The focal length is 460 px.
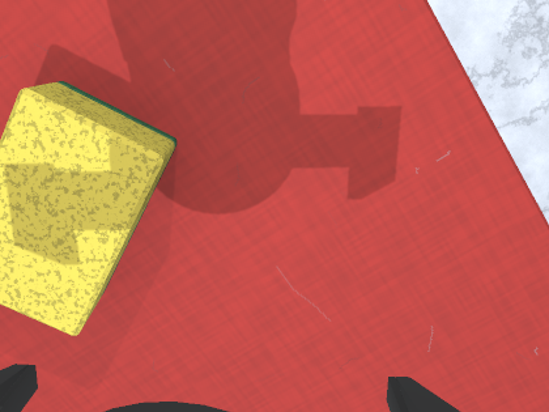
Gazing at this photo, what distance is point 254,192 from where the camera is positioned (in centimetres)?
21.8

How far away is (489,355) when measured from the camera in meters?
0.254

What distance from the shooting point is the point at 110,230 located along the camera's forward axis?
18.3cm

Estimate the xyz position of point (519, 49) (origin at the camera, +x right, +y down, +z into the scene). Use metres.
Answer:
(0.425, -0.274, 0.809)

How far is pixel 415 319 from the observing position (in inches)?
9.64

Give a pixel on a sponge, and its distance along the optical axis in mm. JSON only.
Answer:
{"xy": [59, 204], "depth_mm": 178}

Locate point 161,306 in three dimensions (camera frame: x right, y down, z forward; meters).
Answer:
(-0.057, 0.050, 0.237)

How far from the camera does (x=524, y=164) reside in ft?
2.889

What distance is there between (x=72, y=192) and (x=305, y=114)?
0.103 meters

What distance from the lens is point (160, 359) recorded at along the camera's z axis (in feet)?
0.811

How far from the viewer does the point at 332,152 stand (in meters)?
0.213

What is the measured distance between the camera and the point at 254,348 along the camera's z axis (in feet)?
0.811
